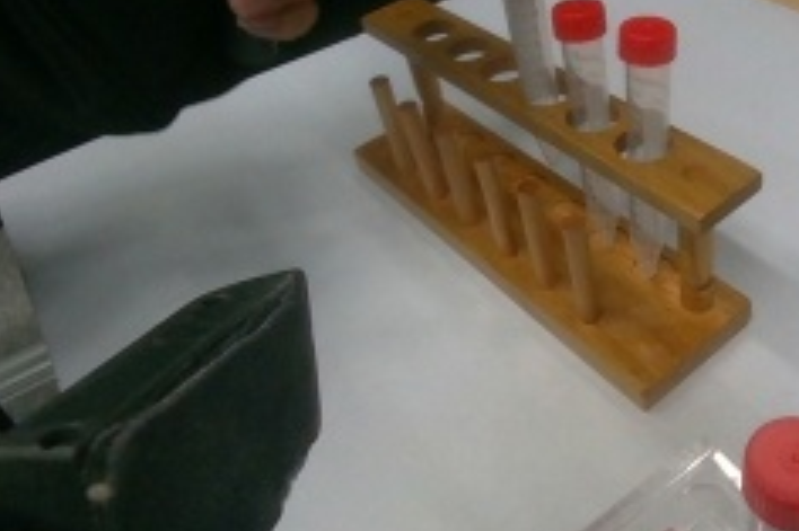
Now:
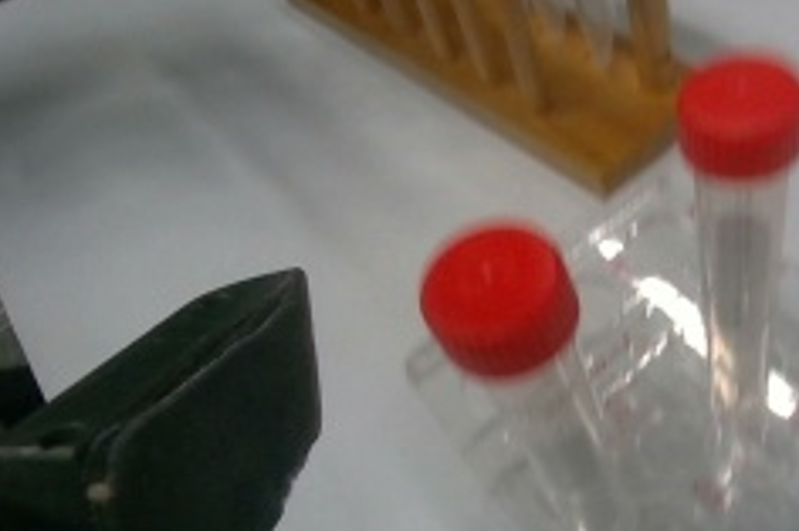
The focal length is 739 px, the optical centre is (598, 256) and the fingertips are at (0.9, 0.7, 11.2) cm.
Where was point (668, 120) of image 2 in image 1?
[705, 338]
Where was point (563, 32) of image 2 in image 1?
[613, 237]
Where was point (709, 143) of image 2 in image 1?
[767, 490]
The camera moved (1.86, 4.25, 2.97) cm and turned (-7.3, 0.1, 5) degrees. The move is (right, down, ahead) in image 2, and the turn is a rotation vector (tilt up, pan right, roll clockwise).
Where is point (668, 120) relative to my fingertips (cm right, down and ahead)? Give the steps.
Same point in image 1: (705, 338)
Lens distortion: small
Without the rotation = (705, 338) rotated by (7.3, -0.1, -5) degrees = (706, 234)
Parallax in y = 234 - 120 = 114 px
Pixels from centre = 234 - 256 = -22 px
Depth = (focal length * move down - pixels from centre * move ahead) / parallax = (739 * 4.25 - (-22) * 2.97) / 114 = (3140.75 - (-65.34)) / 114 = 3206.09 / 114 = 28.1 cm
Right of the camera = (x - centre x) * depth / focal length = (668 - 598) * 28.1 / 739 = 2.7 cm
Down from the camera = (y - centre y) * depth / focal length = (120 - 256) * 28.1 / 739 = -5.2 cm
From the fingertips = (right, down, depth) - fingertips = (2.7, -5.2, 28.1) - (0.9, 0.7, 11.2) = (1.8, -5.9, 16.9) cm
Would the fingertips close on that exact spot? no
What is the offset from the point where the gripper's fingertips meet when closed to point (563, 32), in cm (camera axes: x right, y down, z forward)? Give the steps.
Same point in image 1: (613, 237)
Lens distortion: small
Without the rotation = (613, 237) rotated by (7.3, -0.1, -5) degrees = (606, 141)
Parallax in y = 141 - 32 = 109 px
Pixels from centre = 141 - 256 = -115 px
Depth = (focal length * move down - pixels from centre * move ahead) / parallax = (739 * 4.25 - (-115) * 2.97) / 109 = (3140.75 - (-341.55)) / 109 = 3482.3 / 109 = 31.9 cm
Right of the camera = (x - centre x) * depth / focal length = (563 - 598) * 31.9 / 739 = -1.5 cm
Down from the camera = (y - centre y) * depth / focal length = (32 - 256) * 31.9 / 739 = -9.7 cm
From the fingertips = (right, down, depth) - fingertips = (-1.5, -9.7, 31.9) - (0.9, 0.7, 11.2) = (-2.4, -10.4, 20.7) cm
Would the fingertips close on that exact spot? no
